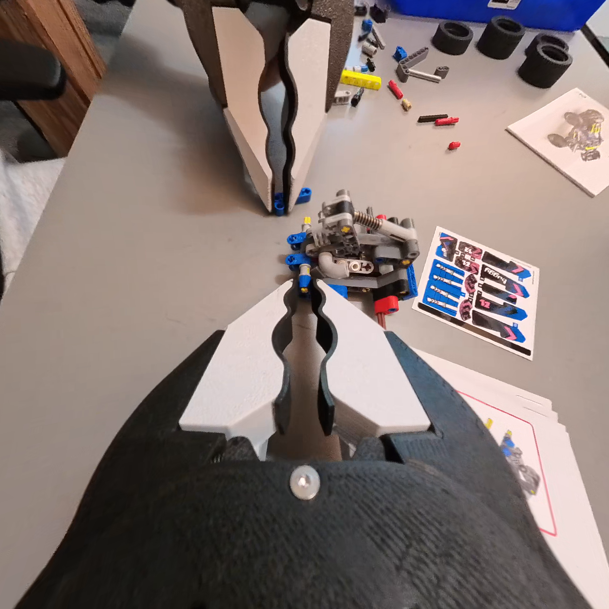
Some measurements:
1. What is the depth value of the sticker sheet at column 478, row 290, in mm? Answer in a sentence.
The estimated depth of the sticker sheet at column 478, row 290 from the camera is 188 mm.
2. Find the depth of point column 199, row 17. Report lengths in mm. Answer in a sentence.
Point column 199, row 17 has a depth from the camera of 128 mm.
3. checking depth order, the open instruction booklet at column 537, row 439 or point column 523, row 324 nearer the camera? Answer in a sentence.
For the open instruction booklet at column 537, row 439 versus point column 523, row 324, closer to the camera is the open instruction booklet at column 537, row 439.
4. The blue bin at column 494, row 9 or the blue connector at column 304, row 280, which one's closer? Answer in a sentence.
Measured from the camera, the closer of the blue connector at column 304, row 280 and the blue bin at column 494, row 9 is the blue connector.
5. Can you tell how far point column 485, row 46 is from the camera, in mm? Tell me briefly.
The camera depth at point column 485, row 46 is 308 mm.
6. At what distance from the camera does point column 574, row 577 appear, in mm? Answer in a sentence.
Point column 574, row 577 has a depth from the camera of 110 mm.
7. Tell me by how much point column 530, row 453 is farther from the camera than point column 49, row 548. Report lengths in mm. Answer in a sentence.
The distance from the camera to point column 530, row 453 exceeds that to point column 49, row 548 by 25 mm.
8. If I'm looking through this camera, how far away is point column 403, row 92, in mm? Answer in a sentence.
Looking through the camera, point column 403, row 92 is about 268 mm away.
